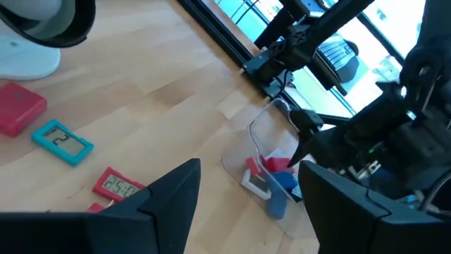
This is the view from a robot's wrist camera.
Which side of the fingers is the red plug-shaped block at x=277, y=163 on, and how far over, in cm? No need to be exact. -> right 9cm
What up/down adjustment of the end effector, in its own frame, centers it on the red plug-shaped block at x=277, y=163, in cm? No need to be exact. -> down 17cm
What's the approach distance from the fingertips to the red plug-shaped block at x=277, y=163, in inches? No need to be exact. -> approximately 13in
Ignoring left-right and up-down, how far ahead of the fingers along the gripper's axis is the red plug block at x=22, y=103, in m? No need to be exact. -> approximately 0.18m
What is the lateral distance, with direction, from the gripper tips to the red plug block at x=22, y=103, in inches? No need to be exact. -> left 11in
